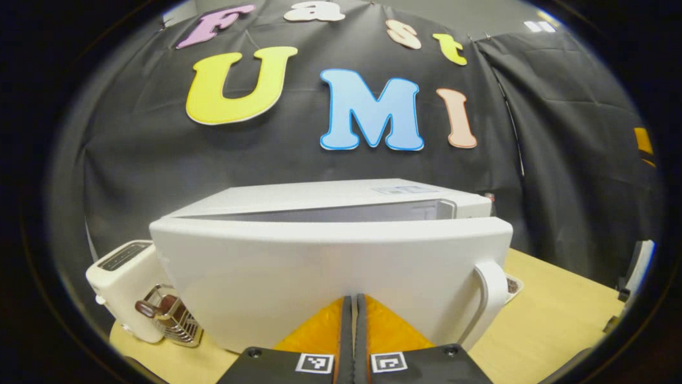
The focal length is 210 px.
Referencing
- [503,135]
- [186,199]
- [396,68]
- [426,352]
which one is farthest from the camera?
[503,135]

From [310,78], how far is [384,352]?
704 millimetres

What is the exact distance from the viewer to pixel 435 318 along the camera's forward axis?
0.469ft

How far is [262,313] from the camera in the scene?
13.9 cm

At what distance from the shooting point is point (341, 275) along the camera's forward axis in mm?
133

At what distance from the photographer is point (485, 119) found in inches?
30.39

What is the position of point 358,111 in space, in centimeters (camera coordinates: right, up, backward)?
(5.2, 29.3, -60.9)

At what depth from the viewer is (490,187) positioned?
745 mm

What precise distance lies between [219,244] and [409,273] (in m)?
0.143

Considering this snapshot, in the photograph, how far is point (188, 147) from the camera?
0.445m

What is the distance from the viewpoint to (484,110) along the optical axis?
77.5cm

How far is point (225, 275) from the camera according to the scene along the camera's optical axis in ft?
0.432

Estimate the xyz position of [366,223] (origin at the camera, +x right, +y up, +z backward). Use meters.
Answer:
(0.018, -0.026, -0.150)

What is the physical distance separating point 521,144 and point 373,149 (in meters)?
0.895

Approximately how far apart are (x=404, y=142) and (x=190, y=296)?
2.316 ft

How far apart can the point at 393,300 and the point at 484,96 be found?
1186 mm

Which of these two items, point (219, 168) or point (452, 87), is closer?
point (219, 168)

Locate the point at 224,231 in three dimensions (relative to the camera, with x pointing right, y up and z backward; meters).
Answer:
(-0.085, -0.031, -0.129)

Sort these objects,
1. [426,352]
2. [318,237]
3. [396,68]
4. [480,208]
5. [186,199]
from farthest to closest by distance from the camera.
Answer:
[396,68] → [186,199] → [480,208] → [318,237] → [426,352]

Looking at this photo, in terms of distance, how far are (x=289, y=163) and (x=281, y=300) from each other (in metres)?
0.477

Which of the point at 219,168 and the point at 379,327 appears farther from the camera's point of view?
the point at 219,168

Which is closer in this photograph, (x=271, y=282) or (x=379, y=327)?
(x=379, y=327)

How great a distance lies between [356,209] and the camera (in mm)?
207
